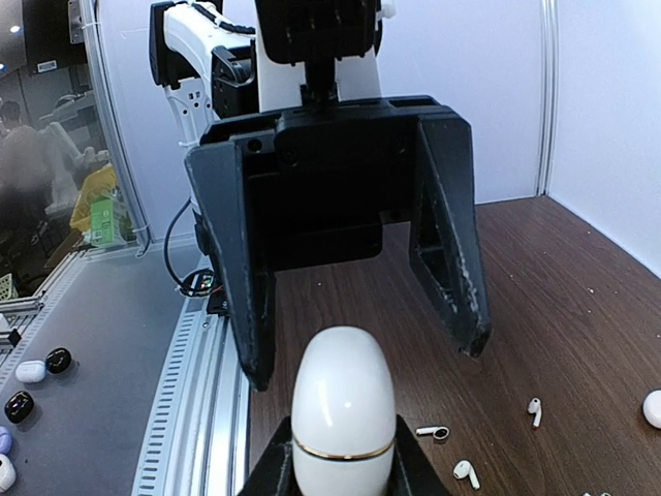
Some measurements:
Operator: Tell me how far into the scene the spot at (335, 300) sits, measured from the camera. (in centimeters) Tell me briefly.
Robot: In this image, the depth of the spot at (335, 300) is roughly 52.5 centimetres.
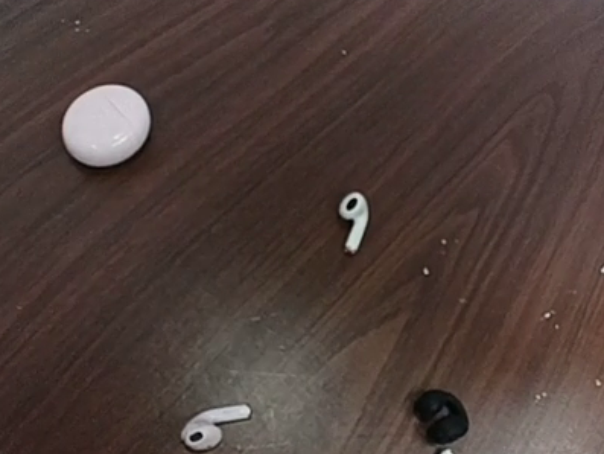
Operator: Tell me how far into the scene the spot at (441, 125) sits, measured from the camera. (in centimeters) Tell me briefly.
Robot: In this image, the depth of the spot at (441, 125) is roughly 31.4 centimetres.
